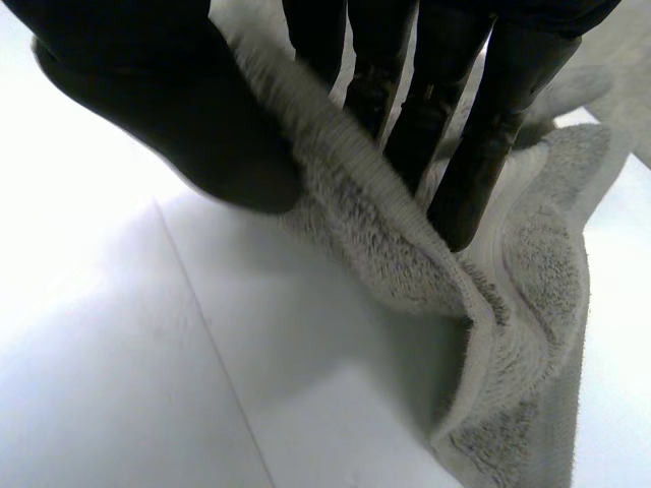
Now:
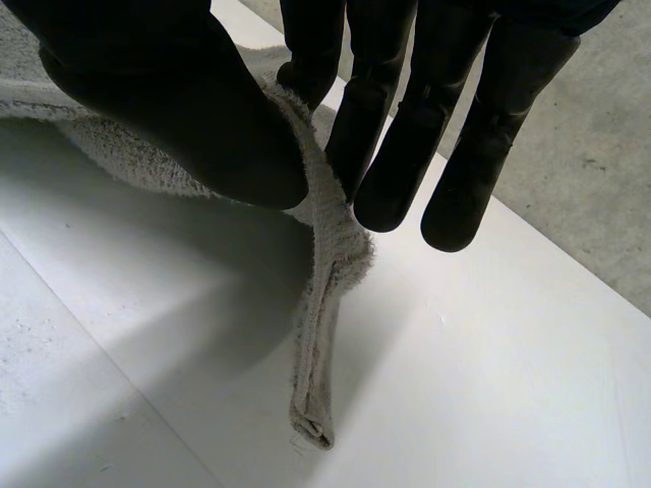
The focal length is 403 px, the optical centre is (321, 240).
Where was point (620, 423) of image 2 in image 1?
out of view
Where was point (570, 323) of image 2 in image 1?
out of view
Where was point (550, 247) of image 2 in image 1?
out of view
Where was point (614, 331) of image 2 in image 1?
out of view
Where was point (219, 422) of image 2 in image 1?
out of view
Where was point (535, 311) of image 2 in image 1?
out of view
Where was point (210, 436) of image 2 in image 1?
out of view
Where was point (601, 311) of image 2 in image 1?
out of view
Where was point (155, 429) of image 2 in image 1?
out of view
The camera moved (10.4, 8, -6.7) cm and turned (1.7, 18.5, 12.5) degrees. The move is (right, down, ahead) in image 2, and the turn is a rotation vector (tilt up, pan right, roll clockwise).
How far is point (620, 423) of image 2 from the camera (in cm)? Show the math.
In image 1: out of view, so can't triangulate
Depth by eye ≈ 29.0 cm
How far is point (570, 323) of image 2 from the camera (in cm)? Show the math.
In image 1: out of view, so can't triangulate
Depth by eye ≈ 37.4 cm
